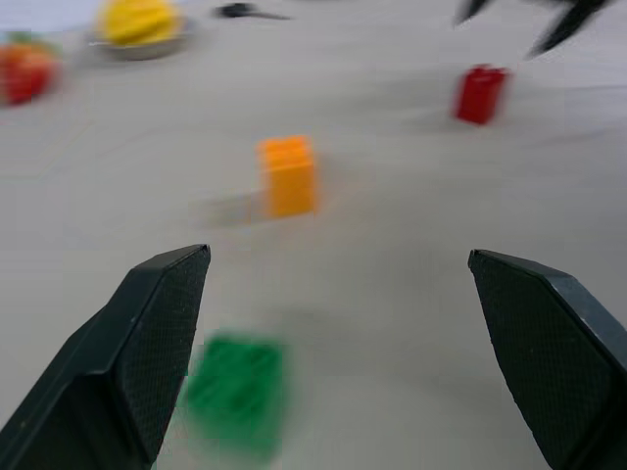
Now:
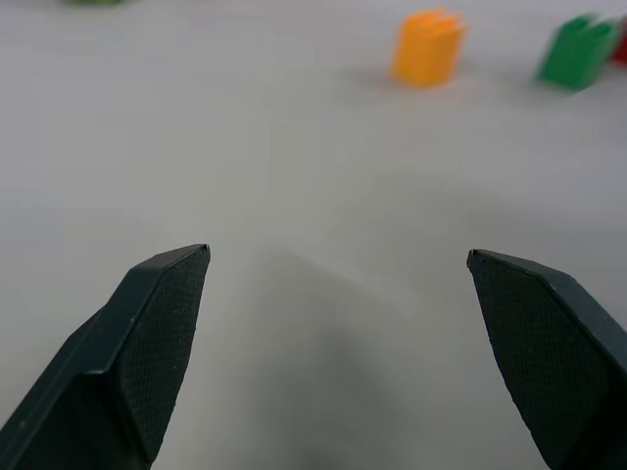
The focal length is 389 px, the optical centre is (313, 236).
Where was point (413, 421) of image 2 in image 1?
out of view
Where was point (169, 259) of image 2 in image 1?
on the gripper
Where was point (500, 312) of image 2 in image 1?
on the gripper
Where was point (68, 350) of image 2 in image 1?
on the gripper
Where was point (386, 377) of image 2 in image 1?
out of view
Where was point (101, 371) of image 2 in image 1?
on the gripper
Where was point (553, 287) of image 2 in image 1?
on the gripper
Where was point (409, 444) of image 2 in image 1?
out of view
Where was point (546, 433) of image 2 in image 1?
on the gripper
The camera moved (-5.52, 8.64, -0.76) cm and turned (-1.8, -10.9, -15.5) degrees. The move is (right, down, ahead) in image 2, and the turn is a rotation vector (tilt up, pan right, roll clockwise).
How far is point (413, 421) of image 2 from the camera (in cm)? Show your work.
Match in image 1: out of view, so can't triangulate
Depth ≈ 8.9 cm
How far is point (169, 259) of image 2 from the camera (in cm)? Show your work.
Match in image 1: it moves with the camera, so can't triangulate
Depth ≈ 8.3 cm
